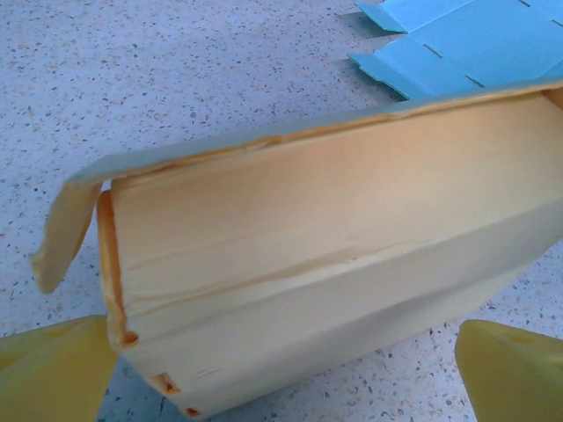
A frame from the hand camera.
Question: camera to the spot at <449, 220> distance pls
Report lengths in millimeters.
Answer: 82 mm

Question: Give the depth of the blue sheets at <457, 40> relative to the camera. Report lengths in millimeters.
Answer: 298 mm

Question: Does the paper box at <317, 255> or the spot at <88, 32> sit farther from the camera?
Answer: The spot at <88, 32>

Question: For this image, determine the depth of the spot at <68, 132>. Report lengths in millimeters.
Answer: 215 mm

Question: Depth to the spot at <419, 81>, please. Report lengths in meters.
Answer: 0.265 m

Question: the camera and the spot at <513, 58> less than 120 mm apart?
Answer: Nope

